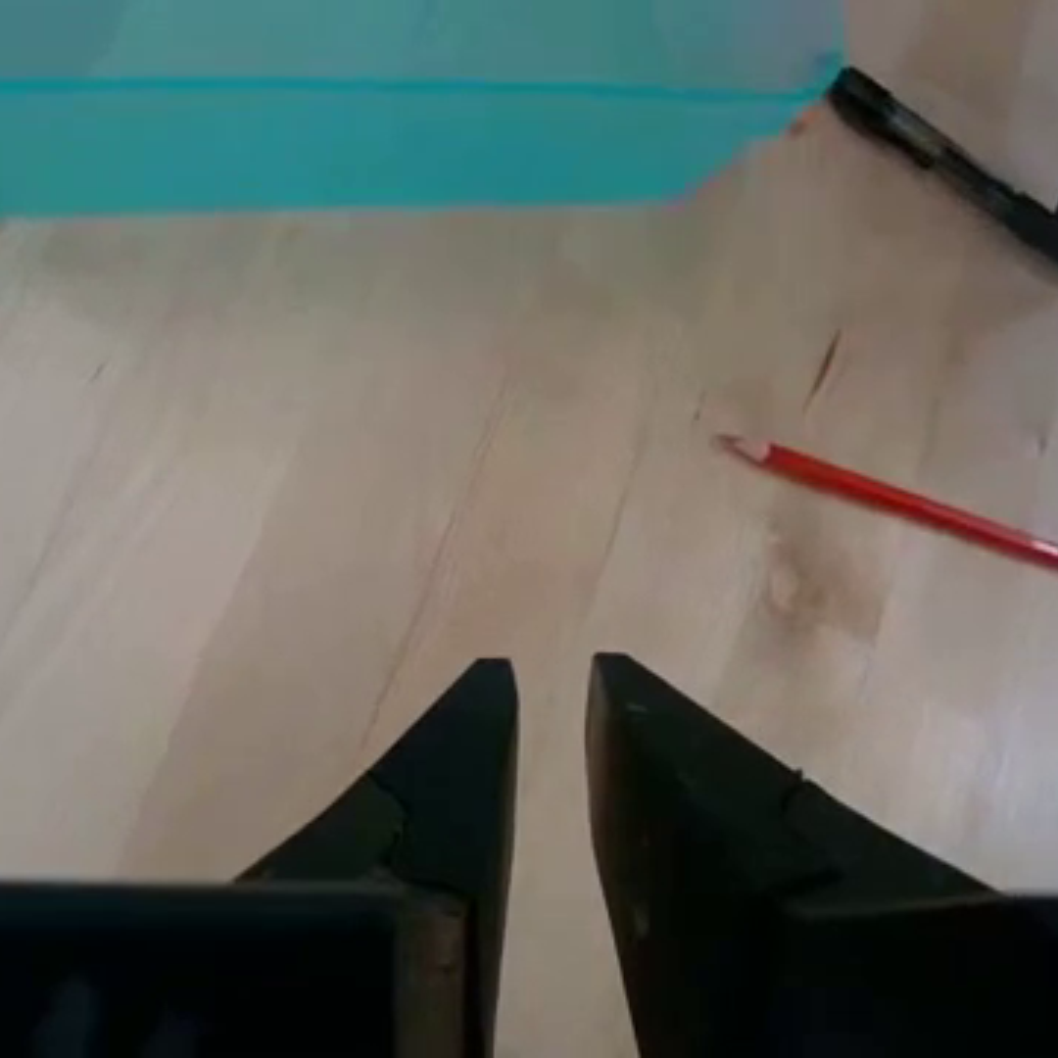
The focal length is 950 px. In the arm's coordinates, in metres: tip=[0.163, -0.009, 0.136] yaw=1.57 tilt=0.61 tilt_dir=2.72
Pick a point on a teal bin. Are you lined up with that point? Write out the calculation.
Teal bin: pixel (22, 107)
Going straight down, the gripper lands at: (340, 721)
Gap right in the image ≈ -0.080 m
Gap up in the image ≈ 0.125 m
Image right, in the arm's axes = (cos(yaw), sin(yaw)) = (cos(1.57), sin(1.57)) = (0.001, 1.000)
Image up, in the arm's axes = (-sin(yaw), cos(yaw)) = (-1.000, 0.001)
Move = gap right × image right + gap up × image up = -0.080 × (0.001, 1.000) + 0.125 × (-1.000, 0.001) = (-0.125, -0.080) m
New position = tip + move = (0.163, -0.009) + (-0.125, -0.080) = (0.038, -0.089) m
Length of the move = √((-0.125)² + (-0.080)²) = 0.148 m
Lined up (within 0.02 m)? 0.148 ≥ 0.02, so no
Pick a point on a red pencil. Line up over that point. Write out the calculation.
Red pencil: pixel (774, 456)
Going straight down, the gripper lands at: (340, 721)
Gap right in the image ≈ 0.137 m
Gap up in the image ≈ 0.083 m
Image right, in the arm's axes = (cos(yaw), sin(yaw)) = (cos(1.57), sin(1.57)) = (0.001, 1.000)
Image up, in the arm's axes = (-sin(yaw), cos(yaw)) = (-1.000, 0.001)
Move = gap right × image right + gap up × image up = 0.137 × (0.001, 1.000) + 0.083 × (-1.000, 0.001) = (-0.083, 0.137) m
New position = tip + move = (0.163, -0.009) + (-0.083, 0.137) = (0.080, 0.128) m
Length of the move = √((-0.083)² + 0.137²) = 0.160 m
Lined up before moving (within 0.02 m)? 0.160 ≥ 0.02, so no
